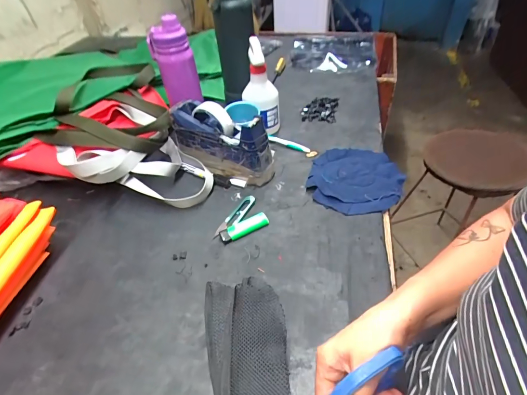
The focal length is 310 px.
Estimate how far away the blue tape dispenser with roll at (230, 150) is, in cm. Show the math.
Edge pixels: (173, 131), (273, 158)
True size ≈ 19.7 cm
Apparent size = √((273 − 173)² + (158 − 131)²) = 104 px
Distance from the camera = focal length × true size / apparent size = 310 × 19.7 / 104 = 58.7 cm
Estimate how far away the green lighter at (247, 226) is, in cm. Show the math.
Edge pixels: (220, 239), (267, 217)
True size ≈ 8.3 cm
Apparent size = √((267 − 220)² + (239 − 217)²) = 52 px
Distance from the camera = focal length × true size / apparent size = 310 × 8.3 / 52 = 49.5 cm
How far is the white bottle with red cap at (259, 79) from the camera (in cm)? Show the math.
Edge pixels: (249, 39), (280, 125)
True size ≈ 19.4 cm
Apparent size = √((280 − 249)² + (125 − 39)²) = 91 px
Distance from the camera = focal length × true size / apparent size = 310 × 19.4 / 91 = 66.1 cm
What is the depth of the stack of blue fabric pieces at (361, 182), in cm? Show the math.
Edge pixels: (306, 180), (405, 180)
True size ≈ 18.2 cm
Apparent size = 405 − 306 = 99 px
Distance from the camera = focal length × true size / apparent size = 310 × 18.2 / 99 = 57.0 cm
